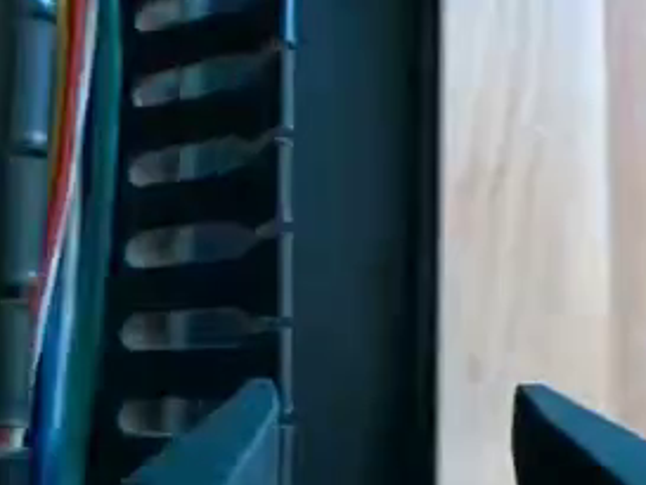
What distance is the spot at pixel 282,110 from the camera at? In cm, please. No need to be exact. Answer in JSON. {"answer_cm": 12}
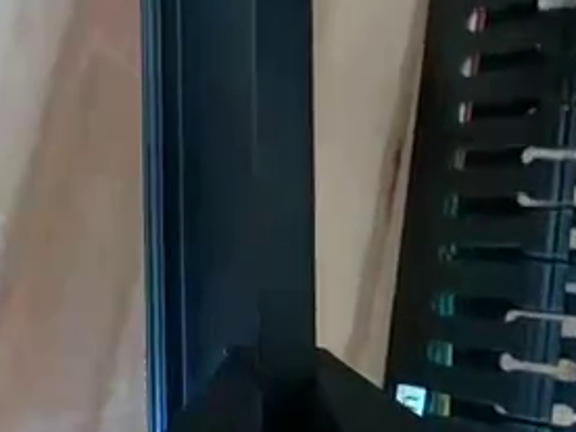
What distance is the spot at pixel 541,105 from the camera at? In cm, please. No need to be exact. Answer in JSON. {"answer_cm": 20}
